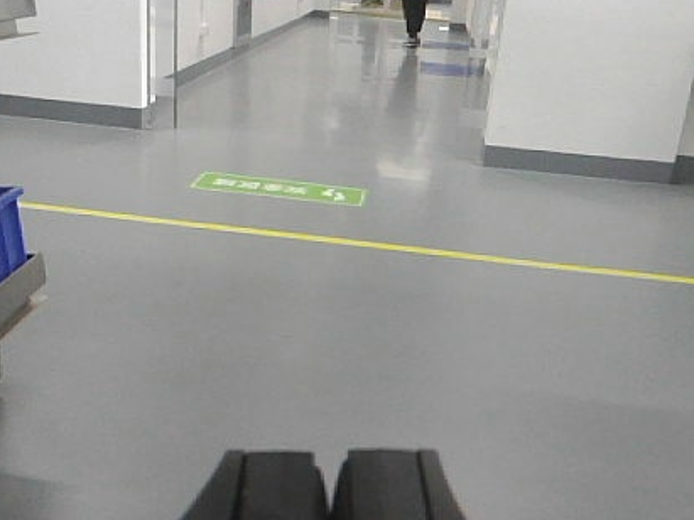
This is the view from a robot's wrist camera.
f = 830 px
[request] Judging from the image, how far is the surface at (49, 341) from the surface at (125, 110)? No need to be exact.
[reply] Approx. 2.37 m
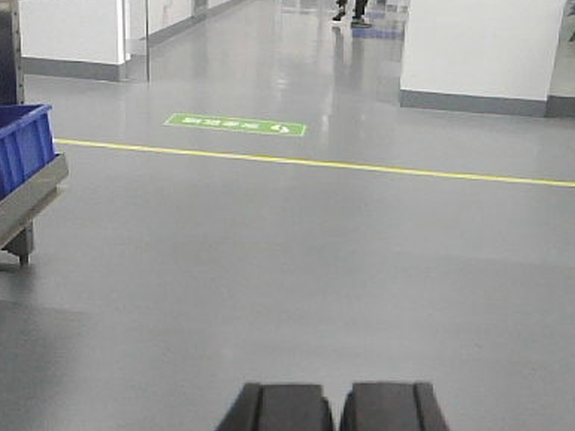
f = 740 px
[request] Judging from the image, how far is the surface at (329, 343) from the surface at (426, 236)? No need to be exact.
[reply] Approx. 0.84 m
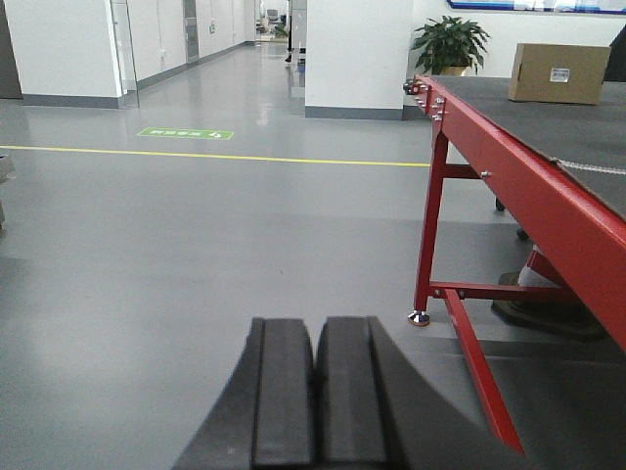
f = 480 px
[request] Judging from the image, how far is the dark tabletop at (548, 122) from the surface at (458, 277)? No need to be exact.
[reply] Approx. 0.96 m
